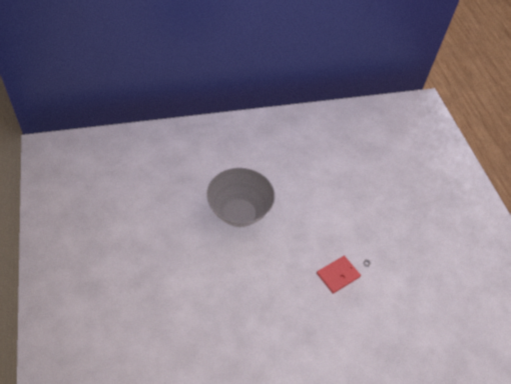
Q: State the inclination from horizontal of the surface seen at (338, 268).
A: 0 deg.
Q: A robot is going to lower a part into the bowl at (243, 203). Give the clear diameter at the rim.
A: 13 cm.
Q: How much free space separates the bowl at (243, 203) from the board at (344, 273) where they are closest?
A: 14 cm.
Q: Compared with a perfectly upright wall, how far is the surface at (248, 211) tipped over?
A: 90 deg.
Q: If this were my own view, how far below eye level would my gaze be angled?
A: 53 deg.
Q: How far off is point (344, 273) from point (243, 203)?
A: 25 cm.
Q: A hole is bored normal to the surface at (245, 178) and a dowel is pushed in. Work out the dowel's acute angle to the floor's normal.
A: 65 deg.
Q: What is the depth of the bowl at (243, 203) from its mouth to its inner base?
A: 6 cm.
